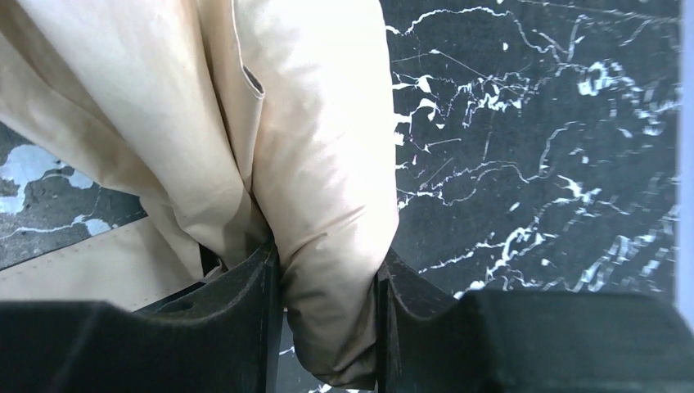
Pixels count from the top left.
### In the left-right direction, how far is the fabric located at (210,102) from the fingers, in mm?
Left by 29 millimeters

